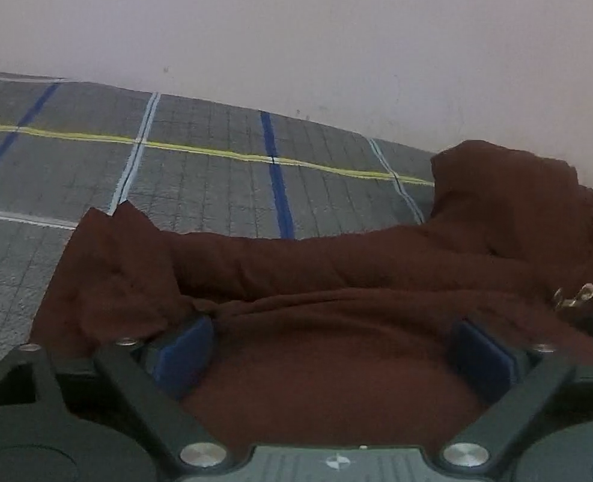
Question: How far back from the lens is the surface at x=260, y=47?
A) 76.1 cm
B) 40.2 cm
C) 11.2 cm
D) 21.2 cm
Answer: B

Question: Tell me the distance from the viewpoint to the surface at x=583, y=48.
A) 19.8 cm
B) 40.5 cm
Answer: B

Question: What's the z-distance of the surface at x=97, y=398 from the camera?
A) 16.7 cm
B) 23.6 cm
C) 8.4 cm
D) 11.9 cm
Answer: C

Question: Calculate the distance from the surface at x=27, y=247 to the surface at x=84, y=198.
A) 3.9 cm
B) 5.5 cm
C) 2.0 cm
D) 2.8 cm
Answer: B

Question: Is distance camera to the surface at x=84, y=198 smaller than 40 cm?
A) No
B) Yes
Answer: B

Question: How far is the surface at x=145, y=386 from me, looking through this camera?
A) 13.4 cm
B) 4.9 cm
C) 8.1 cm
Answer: C

